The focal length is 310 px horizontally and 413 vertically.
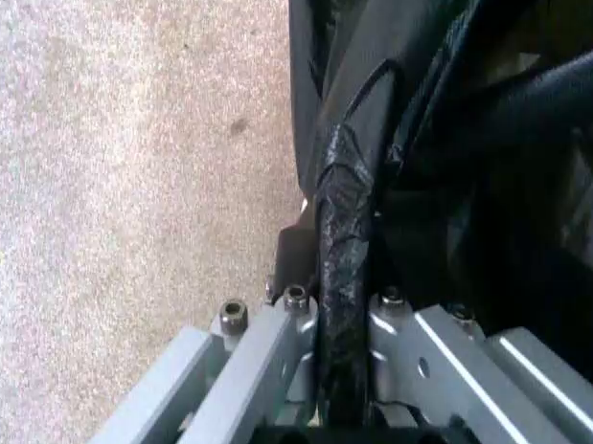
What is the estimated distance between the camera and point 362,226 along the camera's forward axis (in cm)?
9.3

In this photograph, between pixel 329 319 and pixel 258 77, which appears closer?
pixel 329 319

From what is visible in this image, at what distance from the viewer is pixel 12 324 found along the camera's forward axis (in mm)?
308

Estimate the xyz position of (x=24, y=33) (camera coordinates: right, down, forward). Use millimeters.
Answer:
(-293, -153, 332)

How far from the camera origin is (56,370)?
1.016 ft

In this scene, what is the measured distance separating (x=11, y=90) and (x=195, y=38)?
0.196m

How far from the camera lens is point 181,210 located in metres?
0.335

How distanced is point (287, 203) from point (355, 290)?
255 millimetres

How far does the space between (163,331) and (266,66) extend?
244mm

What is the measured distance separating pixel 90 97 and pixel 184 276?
0.179 metres

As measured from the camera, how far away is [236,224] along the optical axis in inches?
13.31

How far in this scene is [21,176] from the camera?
1.060 feet

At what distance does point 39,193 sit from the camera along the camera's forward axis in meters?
0.324

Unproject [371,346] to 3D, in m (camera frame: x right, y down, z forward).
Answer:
(0.023, 0.029, 0.094)

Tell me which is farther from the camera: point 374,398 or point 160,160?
point 160,160

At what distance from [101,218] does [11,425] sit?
17.2 centimetres

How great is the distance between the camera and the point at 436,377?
0.244ft

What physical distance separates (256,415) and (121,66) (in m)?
0.367

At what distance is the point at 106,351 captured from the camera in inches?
12.39

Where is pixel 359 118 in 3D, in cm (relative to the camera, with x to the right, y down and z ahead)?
(2.0, -2.4, 9.6)

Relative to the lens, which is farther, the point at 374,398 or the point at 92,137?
the point at 92,137
